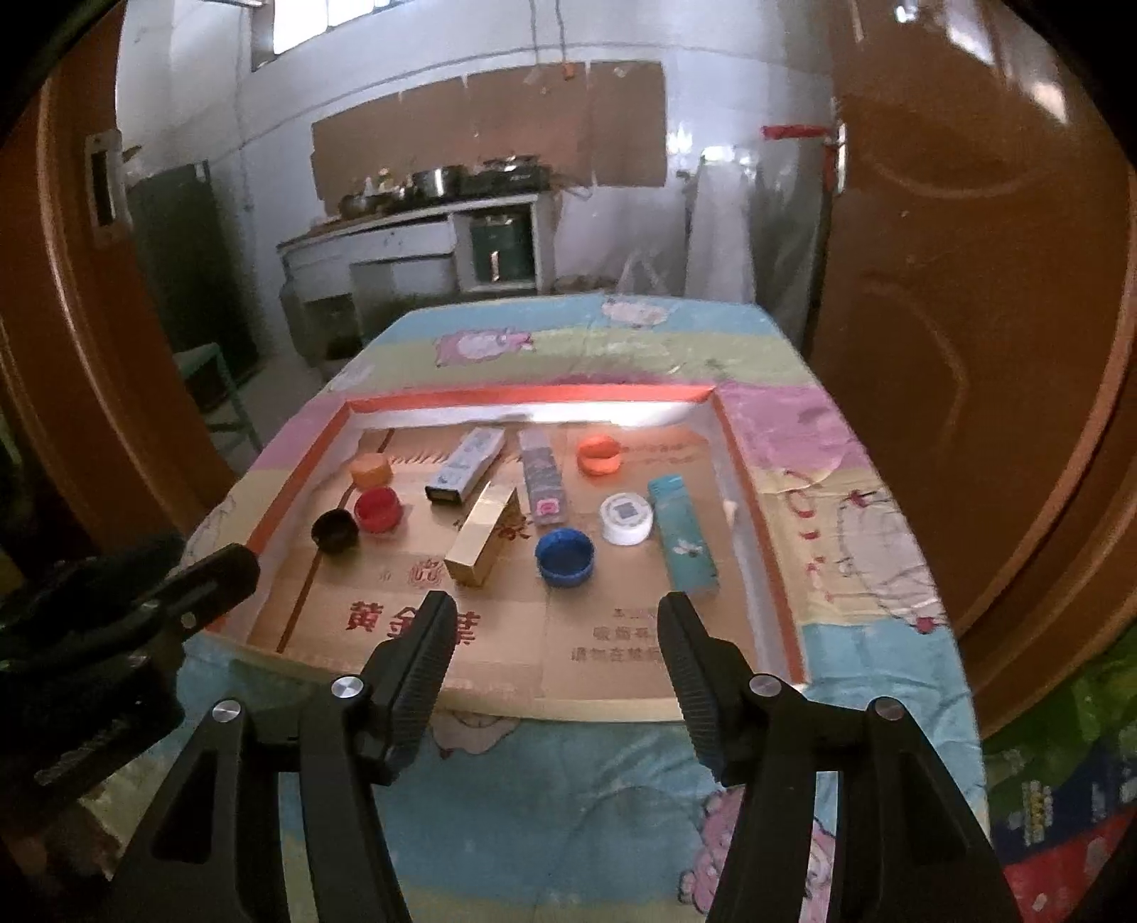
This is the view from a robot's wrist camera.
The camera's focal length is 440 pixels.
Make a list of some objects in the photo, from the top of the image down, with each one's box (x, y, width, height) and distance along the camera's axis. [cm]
- metal cooking pot: [411, 165, 55, 37], 138.7 cm
- metal cooking pot: [377, 182, 34, 30], 137.6 cm
- metal cooking pot: [339, 193, 48, 26], 142.9 cm
- white small box: [425, 427, 80, 77], 27.0 cm
- gray small box: [519, 428, 49, 97], 24.1 cm
- orange bottle cap: [349, 453, 43, 38], 28.6 cm
- teal small box: [648, 474, 70, 120], 21.2 cm
- gold small box: [444, 483, 77, 104], 21.5 cm
- red bottle cap: [355, 487, 47, 46], 25.2 cm
- white bottle cap: [600, 493, 54, 53], 23.7 cm
- black bottle cap: [311, 508, 48, 47], 24.5 cm
- blue bottle cap: [535, 528, 60, 60], 22.5 cm

